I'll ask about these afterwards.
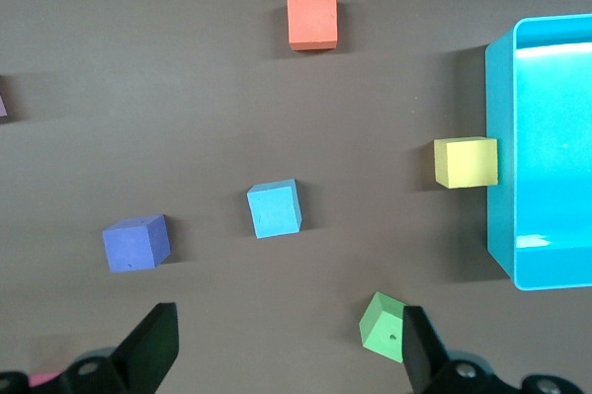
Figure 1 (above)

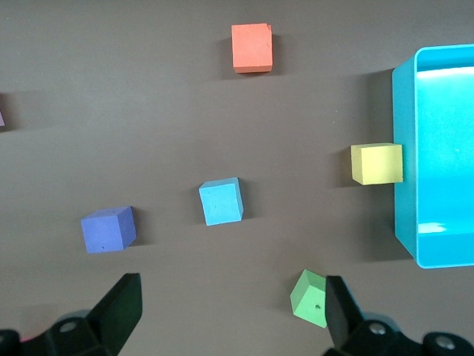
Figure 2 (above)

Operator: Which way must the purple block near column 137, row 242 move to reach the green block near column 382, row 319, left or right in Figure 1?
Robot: Right
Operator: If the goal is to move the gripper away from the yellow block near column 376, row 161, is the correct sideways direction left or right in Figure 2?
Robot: Left
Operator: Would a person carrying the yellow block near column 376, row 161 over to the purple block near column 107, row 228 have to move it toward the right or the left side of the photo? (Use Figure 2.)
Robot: Left
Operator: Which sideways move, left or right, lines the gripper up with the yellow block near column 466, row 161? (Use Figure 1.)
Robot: Right
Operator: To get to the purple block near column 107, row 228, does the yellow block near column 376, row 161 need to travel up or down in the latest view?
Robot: Down
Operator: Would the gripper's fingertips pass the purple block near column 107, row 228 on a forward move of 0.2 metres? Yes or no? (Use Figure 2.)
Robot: No
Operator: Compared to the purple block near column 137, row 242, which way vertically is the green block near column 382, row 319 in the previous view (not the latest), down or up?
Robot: Down
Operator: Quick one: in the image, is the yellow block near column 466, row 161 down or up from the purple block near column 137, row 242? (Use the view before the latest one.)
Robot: Up
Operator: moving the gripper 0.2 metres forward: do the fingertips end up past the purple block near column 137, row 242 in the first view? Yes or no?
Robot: No
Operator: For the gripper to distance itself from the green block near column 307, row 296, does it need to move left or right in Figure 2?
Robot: Left
